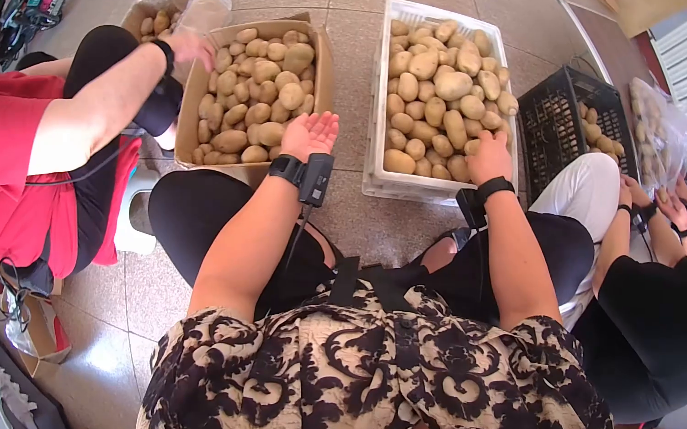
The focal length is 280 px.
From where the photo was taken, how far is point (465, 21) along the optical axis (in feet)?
1.79

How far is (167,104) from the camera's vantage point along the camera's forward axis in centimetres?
55.3

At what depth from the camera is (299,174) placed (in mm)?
384

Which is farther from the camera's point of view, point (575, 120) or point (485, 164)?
point (575, 120)

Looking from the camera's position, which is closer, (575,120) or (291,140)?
(291,140)

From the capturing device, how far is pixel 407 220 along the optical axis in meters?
0.78

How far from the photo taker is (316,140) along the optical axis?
0.48 meters

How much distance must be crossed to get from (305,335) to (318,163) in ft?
0.72

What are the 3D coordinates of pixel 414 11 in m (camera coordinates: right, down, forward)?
(0.180, -0.511, 0.559)

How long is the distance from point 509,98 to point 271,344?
62.6cm

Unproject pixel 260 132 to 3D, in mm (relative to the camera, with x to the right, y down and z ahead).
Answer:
(-179, -177, 572)

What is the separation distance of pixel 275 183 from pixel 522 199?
0.84m

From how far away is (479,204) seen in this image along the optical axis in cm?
40.2

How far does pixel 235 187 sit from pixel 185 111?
0.35 metres

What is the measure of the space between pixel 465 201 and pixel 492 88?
296 mm

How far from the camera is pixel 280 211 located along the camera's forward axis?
371 millimetres

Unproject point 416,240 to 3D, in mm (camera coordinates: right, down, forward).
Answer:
(205, 75, 779)

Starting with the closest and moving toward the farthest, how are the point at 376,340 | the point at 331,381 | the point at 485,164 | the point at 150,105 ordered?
the point at 331,381 → the point at 376,340 → the point at 485,164 → the point at 150,105

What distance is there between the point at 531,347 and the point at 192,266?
479mm

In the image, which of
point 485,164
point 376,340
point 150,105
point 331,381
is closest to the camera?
point 331,381

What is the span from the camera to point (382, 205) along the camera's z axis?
77.9cm

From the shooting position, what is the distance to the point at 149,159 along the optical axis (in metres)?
0.76

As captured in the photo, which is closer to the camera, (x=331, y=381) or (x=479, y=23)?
(x=331, y=381)
